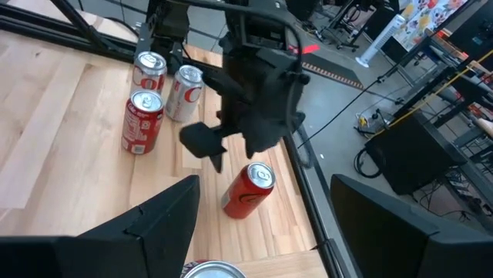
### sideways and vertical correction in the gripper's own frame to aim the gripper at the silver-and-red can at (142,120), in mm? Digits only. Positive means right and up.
(-183, -60)

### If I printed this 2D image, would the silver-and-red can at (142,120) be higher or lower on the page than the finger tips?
higher

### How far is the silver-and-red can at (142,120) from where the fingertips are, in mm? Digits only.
366

